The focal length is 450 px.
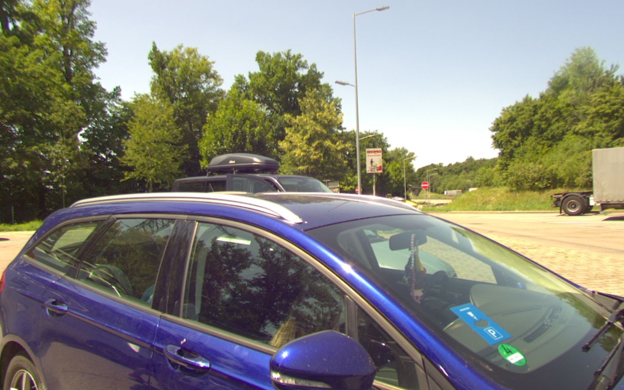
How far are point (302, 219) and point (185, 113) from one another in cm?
4407

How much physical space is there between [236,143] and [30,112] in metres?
13.8

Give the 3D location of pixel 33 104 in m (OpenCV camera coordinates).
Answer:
(-18.03, -5.70, 28.29)

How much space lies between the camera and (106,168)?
41484 millimetres

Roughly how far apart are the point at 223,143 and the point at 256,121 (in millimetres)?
3143

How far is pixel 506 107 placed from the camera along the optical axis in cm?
5250

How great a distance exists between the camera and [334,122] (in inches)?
969

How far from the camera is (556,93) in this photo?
50420mm

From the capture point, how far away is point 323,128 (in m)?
25.0

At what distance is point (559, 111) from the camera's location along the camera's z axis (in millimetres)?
49287

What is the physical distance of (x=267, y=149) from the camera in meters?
36.0

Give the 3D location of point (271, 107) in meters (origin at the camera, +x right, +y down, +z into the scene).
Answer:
(-6.65, -13.65, 72.36)

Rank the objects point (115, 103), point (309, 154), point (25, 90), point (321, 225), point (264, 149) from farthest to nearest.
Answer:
point (115, 103)
point (264, 149)
point (25, 90)
point (309, 154)
point (321, 225)

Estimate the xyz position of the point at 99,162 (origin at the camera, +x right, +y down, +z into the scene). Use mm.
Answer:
(-19106, -2822, 39684)

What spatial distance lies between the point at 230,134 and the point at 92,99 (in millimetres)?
12175

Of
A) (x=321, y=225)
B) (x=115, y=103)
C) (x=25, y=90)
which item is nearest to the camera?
(x=321, y=225)

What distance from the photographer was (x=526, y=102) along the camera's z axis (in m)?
49.2

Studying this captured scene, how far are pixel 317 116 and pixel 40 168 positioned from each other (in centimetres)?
1877

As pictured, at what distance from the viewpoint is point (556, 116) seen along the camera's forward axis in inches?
1946

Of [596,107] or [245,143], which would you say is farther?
[596,107]

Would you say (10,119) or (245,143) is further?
(245,143)

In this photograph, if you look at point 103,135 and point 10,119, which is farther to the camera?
point 103,135

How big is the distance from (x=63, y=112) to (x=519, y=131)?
41.6 meters
